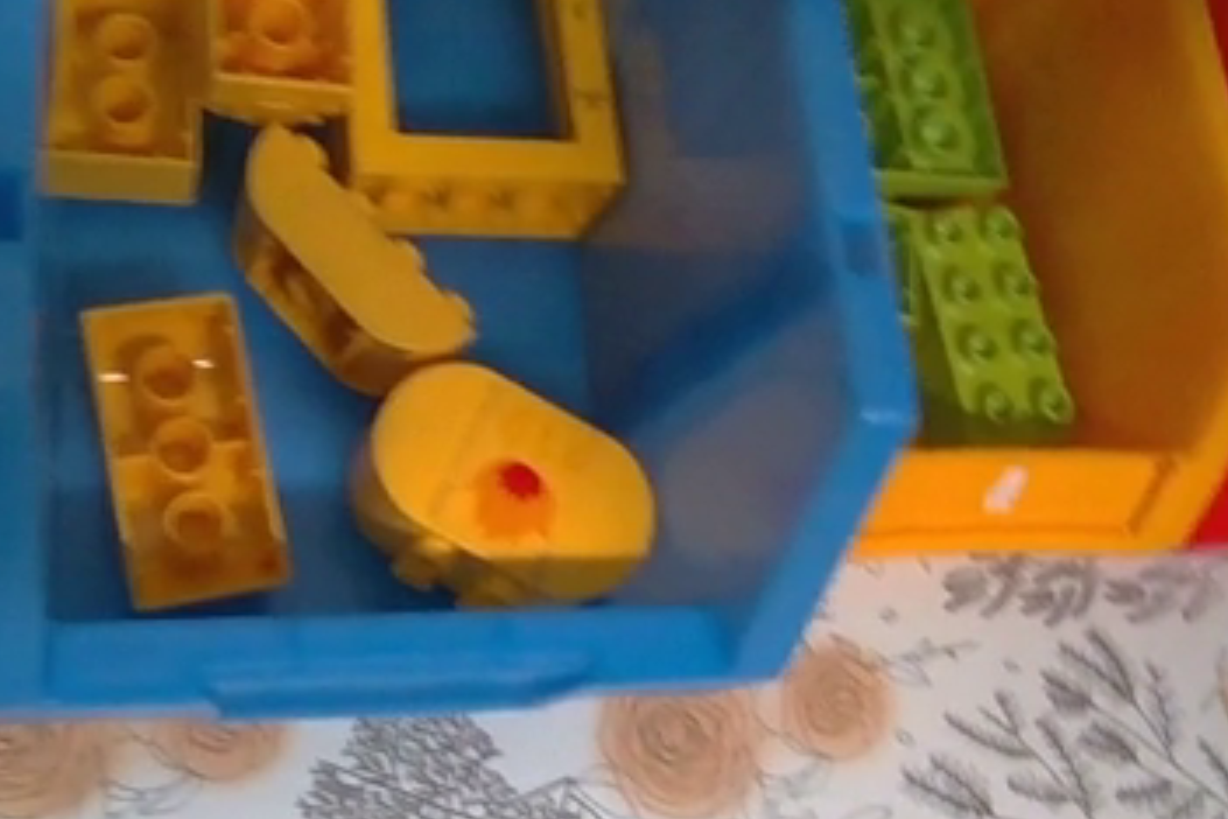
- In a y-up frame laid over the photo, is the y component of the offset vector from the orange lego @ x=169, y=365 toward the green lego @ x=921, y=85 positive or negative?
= positive
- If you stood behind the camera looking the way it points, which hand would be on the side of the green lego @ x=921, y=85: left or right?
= right
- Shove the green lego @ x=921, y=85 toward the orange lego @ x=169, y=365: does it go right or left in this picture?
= left
